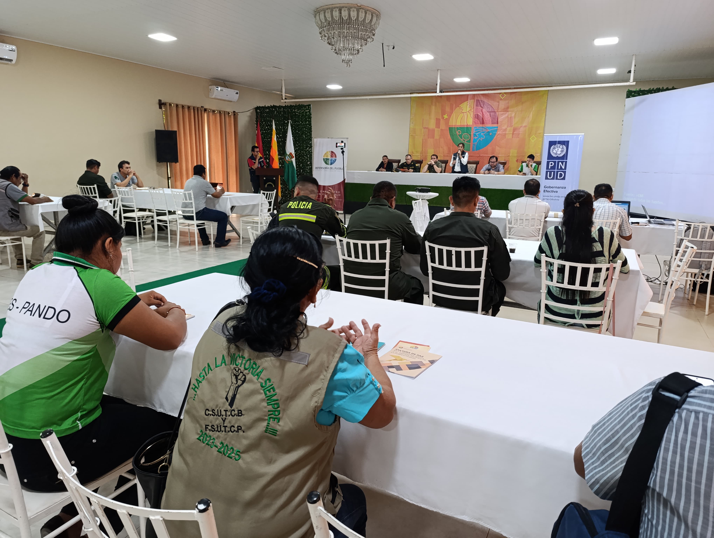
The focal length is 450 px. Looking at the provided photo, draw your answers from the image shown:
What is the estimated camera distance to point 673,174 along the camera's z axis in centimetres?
655

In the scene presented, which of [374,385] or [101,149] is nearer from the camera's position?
[374,385]

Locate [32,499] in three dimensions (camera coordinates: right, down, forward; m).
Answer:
(-0.90, 0.64, 1.25)

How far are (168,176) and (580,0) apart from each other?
26.1 ft

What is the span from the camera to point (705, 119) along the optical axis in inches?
235

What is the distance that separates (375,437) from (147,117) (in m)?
9.42

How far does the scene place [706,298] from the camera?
189 inches

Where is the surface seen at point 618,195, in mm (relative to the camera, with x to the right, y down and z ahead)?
(4985, -1405, 8594)

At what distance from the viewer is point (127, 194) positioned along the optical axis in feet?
24.9

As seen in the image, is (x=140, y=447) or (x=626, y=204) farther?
(x=626, y=204)

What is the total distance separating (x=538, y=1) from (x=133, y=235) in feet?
23.5

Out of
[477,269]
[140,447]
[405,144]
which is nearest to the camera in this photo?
[140,447]

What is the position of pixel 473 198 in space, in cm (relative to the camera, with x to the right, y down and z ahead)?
(79, -48, 305)

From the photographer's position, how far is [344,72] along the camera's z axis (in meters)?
8.84

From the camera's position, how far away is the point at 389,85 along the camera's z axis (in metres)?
10.1

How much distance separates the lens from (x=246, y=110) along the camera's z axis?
1137 cm

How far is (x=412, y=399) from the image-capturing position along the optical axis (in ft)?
3.81

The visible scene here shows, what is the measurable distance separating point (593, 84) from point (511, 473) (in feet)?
30.1

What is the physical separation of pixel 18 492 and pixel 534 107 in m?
11.0

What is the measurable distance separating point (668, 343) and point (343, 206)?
7555mm

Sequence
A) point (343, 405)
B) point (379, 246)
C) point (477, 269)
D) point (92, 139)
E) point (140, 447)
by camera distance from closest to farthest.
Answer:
point (343, 405), point (140, 447), point (477, 269), point (379, 246), point (92, 139)

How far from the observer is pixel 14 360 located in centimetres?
129

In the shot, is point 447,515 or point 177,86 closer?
point 447,515
